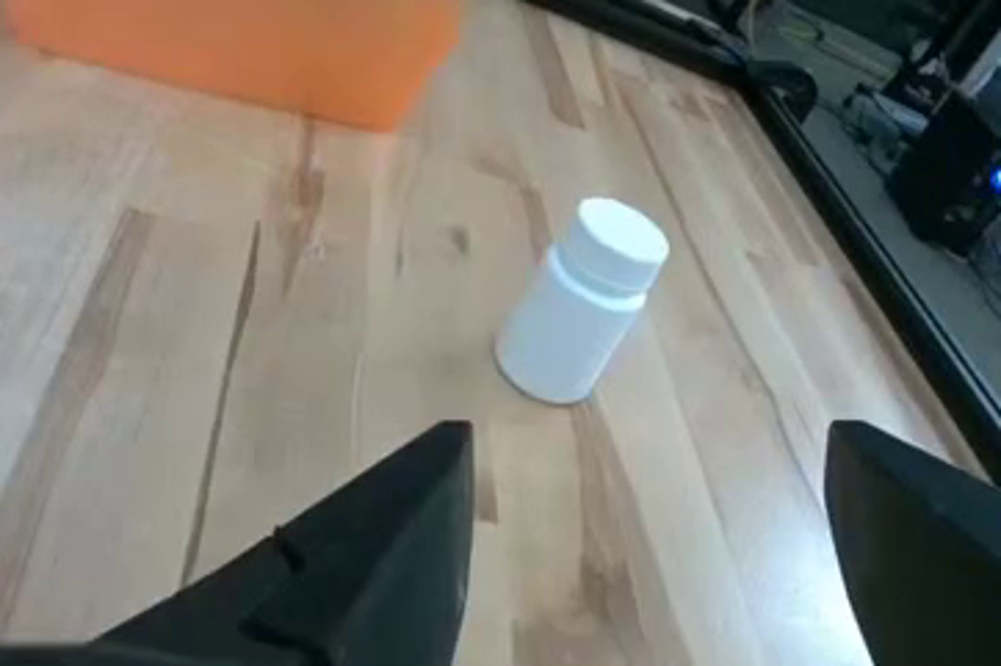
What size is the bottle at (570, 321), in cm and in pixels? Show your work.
Actual size ~ 7.7 cm
Edge pixels: (528, 394), (635, 210)
Apparent size = sqrt((635 - 528)**2 + (394 - 210)**2) = 213 px
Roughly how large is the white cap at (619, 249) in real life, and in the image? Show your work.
Actual size ~ 3.2 cm
Edge pixels: (574, 227), (658, 269)
Apparent size = sqrt((658 - 574)**2 + (269 - 227)**2) = 94 px
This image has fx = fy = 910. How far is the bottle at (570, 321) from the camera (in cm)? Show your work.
Distance = focal length * actual size / apparent size = 910 * 7.7 / 213 = 32.9 cm
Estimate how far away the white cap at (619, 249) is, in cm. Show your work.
Distance = focal length * actual size / apparent size = 910 * 3.2 / 94 = 31.0 cm
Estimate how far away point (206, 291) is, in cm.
30.0
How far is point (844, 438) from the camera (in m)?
0.102
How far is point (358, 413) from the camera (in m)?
0.289
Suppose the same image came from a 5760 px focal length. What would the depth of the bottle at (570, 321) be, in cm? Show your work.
Distance = focal length * actual size / apparent size = 5760 * 7.7 / 213 = 208.2 cm
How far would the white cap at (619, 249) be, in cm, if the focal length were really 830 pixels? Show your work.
Distance = focal length * actual size / apparent size = 830 * 3.2 / 94 = 28.3 cm
